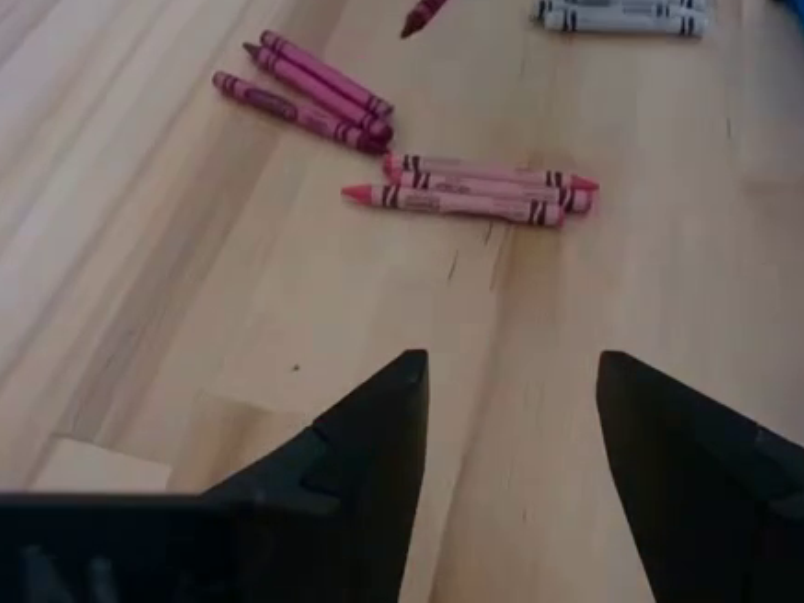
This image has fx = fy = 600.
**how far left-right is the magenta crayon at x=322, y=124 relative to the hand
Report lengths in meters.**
left 0.073 meters

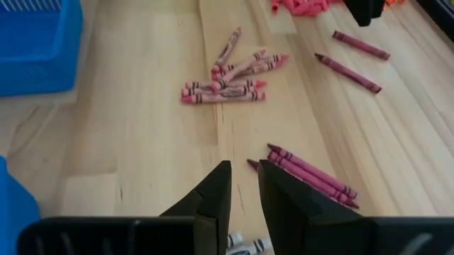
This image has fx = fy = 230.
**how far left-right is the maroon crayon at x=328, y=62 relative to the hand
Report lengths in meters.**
right 0.122 meters

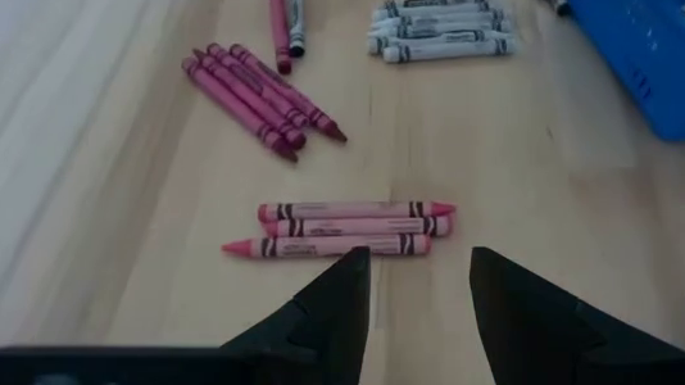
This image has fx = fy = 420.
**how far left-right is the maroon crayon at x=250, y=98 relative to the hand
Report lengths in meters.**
left 0.083 meters

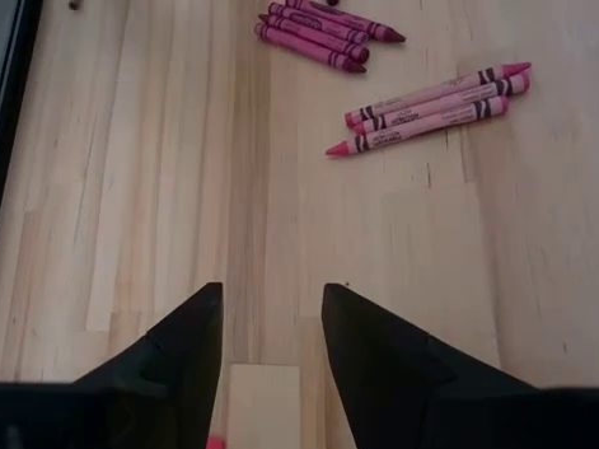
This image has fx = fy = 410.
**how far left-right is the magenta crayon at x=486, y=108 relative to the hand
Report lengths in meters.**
right 0.113 meters

